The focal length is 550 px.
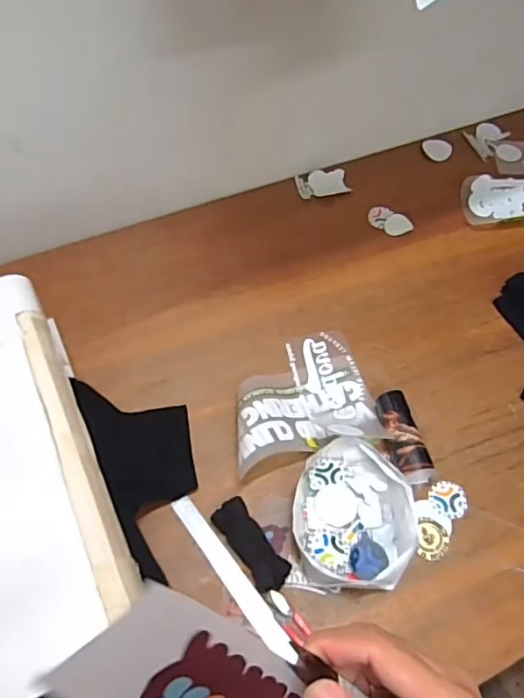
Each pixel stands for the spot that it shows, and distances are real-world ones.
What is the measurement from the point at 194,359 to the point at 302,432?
219 millimetres

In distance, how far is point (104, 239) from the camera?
108.9 cm

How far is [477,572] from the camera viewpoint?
2.436 feet

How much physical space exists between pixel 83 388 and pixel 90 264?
12.18 inches

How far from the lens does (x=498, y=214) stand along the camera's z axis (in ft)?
3.64

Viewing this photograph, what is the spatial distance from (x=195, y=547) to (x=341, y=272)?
54.2 cm

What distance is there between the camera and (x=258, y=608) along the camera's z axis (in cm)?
69.7

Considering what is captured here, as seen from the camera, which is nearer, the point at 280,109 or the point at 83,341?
the point at 83,341

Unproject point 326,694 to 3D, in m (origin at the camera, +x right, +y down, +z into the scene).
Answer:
(0.026, 0.140, 0.217)

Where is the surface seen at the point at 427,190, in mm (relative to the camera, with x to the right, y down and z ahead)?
(340, -323, 1139)

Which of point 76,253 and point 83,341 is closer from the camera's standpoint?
point 83,341

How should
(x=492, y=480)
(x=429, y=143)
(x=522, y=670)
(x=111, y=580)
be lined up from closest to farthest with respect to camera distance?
(x=111, y=580) → (x=492, y=480) → (x=429, y=143) → (x=522, y=670)

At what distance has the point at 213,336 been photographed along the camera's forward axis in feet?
3.04

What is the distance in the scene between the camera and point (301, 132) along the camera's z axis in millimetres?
1137

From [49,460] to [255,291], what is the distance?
0.47 metres

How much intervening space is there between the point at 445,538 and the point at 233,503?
303 mm

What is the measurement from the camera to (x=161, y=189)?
110.7cm

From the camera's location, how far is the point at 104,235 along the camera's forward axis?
3.611 ft

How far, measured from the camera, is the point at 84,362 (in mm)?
884

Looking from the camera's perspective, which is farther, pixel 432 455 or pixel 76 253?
pixel 76 253

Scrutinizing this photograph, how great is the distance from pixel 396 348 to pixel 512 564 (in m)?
0.37

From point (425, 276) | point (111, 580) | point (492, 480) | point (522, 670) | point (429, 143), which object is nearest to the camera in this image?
point (111, 580)

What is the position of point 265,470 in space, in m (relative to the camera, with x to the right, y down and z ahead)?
(0.005, 0.179, 0.805)
